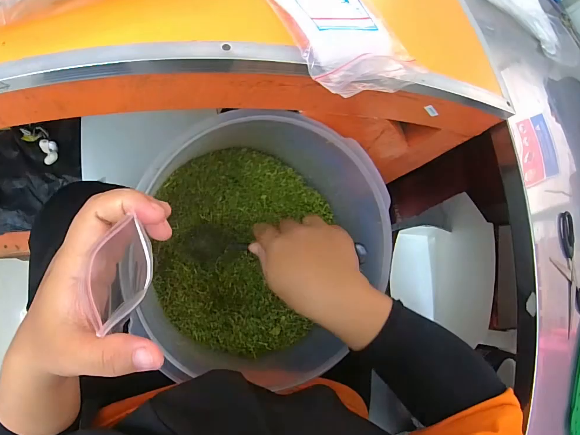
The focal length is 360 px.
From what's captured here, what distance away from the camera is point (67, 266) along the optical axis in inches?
5.83

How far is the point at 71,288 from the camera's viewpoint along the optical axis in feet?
0.48

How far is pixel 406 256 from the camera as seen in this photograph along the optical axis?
619 mm

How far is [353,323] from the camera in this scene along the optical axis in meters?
0.27

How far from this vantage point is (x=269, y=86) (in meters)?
0.26

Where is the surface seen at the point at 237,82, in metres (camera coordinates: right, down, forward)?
(-0.032, -0.096, 0.242)

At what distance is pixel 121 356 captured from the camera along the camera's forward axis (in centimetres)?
13.2

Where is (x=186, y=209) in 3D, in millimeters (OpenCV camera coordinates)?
(-121, -9, 414)

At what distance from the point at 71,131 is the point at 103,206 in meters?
0.82

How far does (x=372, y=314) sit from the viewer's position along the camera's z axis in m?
0.28

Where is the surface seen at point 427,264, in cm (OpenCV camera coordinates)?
(27.0, 7.9, 65.6)

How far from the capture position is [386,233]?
0.35 meters

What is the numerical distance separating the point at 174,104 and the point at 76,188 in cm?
70.3

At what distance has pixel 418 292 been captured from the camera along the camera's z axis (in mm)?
623

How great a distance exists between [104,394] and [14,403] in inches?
6.62
